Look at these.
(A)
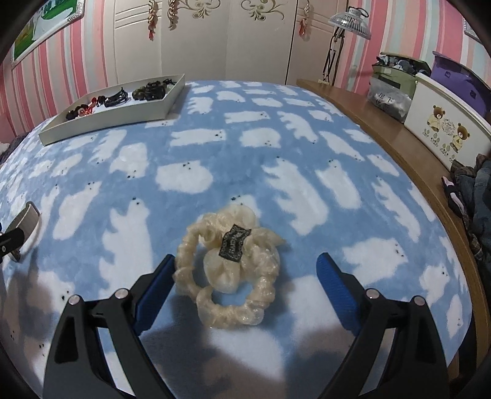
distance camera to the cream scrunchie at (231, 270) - 10.8 cm
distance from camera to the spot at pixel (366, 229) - 15.6 cm
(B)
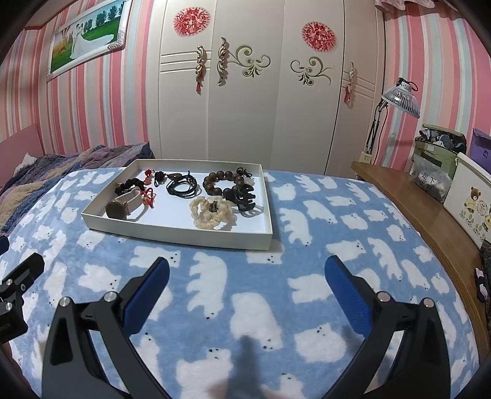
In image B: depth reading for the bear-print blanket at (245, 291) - 21.1 cm
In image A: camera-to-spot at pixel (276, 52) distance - 90.9 cm
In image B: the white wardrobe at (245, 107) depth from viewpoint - 100.6 cm
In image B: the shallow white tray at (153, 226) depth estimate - 24.2 cm
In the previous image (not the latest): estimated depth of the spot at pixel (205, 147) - 21.7 cm
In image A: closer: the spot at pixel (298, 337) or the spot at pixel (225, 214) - The spot at pixel (298, 337)
